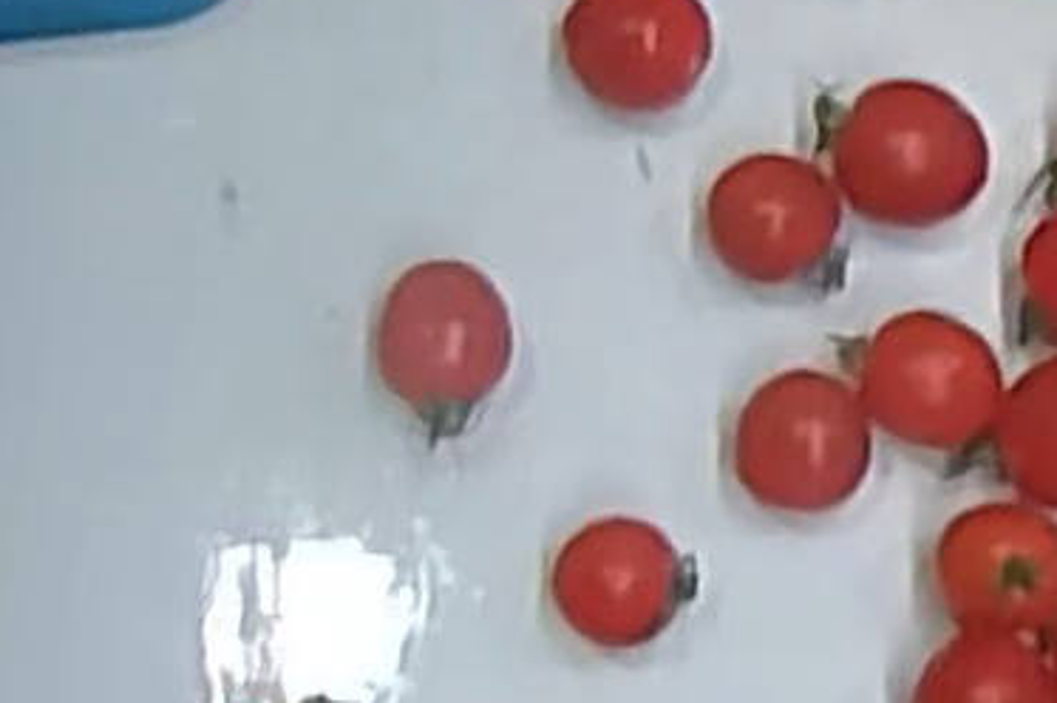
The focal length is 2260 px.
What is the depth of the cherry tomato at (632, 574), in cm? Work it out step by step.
Opposite edges: (547, 582), (699, 582)
Actual size ≈ 3.0 cm
Apparent size = 699 - 547 = 152 px
Distance = focal length * actual size / apparent size = 2260 * 3.0 / 152 = 44.6 cm
